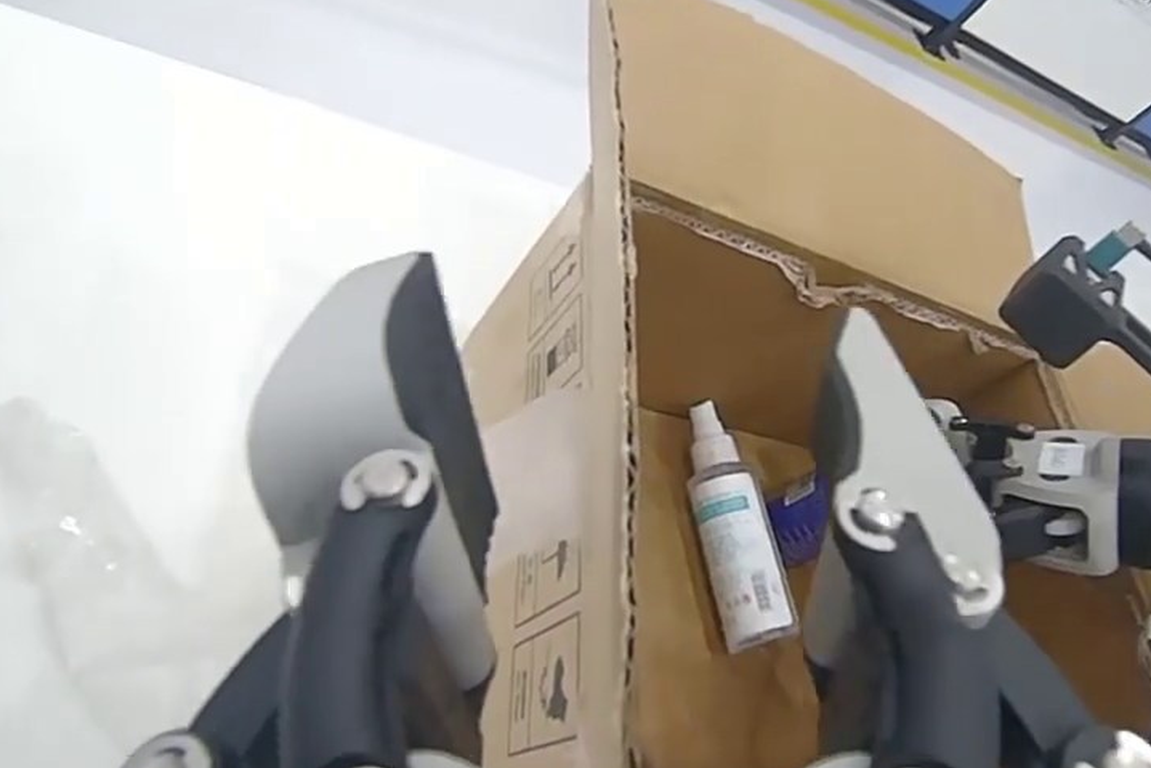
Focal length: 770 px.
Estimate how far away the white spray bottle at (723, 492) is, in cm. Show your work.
Physical span ≈ 13.6 cm
Opposite edges: (699, 403), (764, 643)
Span in pixels = sqrt((764 - 699)^2 + (643 - 403)^2) = 249 px
Depth = focal length * physical span / span in pixels = 770 * 13.6 / 249 = 42.1 cm
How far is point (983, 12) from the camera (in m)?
3.07
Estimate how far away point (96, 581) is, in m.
0.28
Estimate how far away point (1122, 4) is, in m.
3.16
